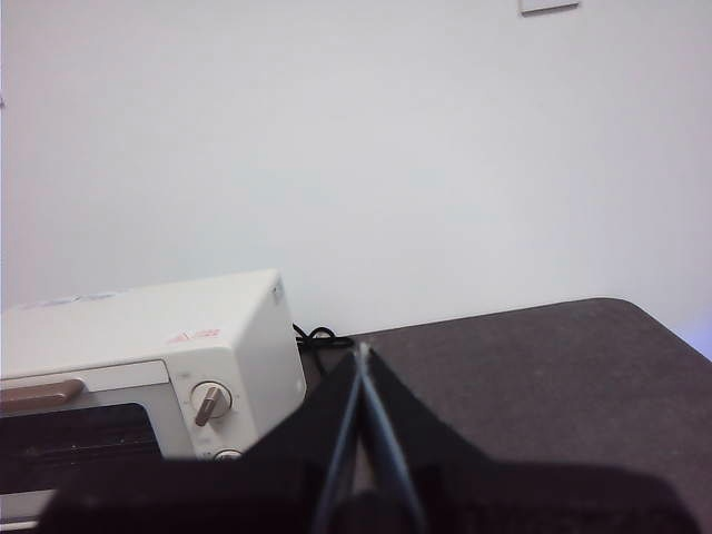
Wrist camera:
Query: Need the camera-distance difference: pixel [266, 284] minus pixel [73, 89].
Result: -175mm
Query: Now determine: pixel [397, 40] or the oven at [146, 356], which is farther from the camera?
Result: Pixel [397, 40]
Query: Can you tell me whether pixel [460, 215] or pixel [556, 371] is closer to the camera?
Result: Pixel [556, 371]
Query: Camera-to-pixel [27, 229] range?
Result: 821mm
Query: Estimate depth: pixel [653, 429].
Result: 546mm
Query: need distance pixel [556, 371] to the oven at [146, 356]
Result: 513mm
